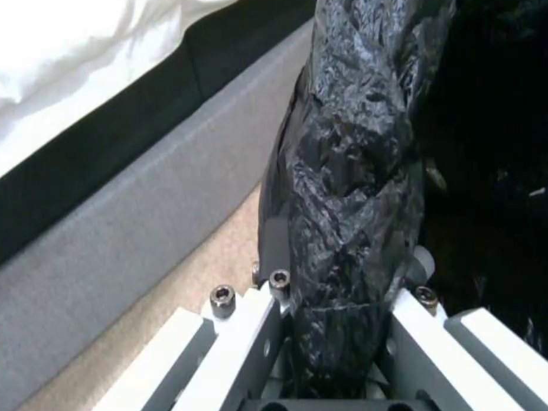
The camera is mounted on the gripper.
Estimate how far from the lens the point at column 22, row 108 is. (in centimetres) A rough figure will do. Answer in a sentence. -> The distance between the lens and the point at column 22, row 108 is 30 centimeters.
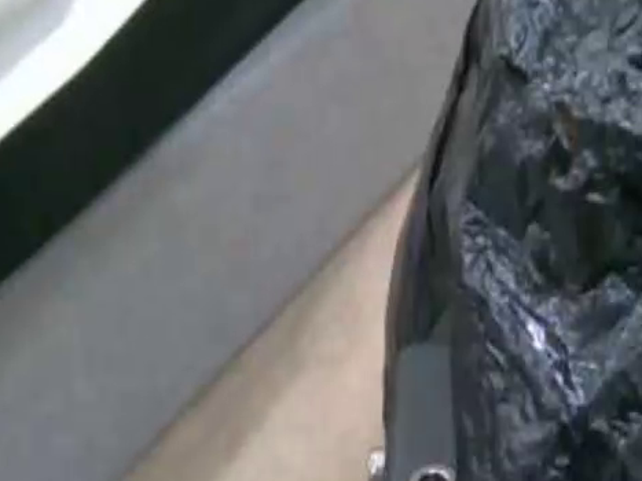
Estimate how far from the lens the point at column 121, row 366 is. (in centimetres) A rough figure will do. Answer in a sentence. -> The distance between the lens and the point at column 121, row 366 is 56 centimeters.
